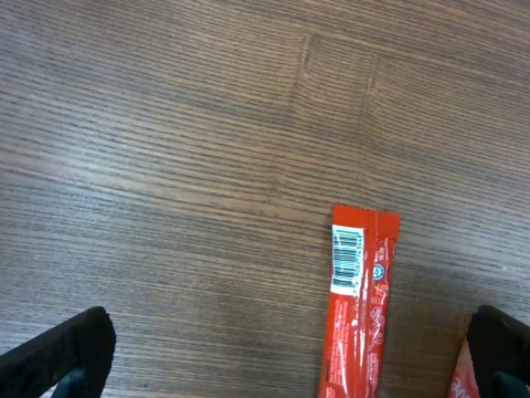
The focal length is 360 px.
How far must I translate sideways so my jaws align with the red stick sachet at (359, 310)? A rough figure will do.
Maybe 33 mm right.
How far to go forward till I'm level with the red stick sachet at (359, 310)? A rough figure will do.
The red stick sachet at (359, 310): 62 mm.
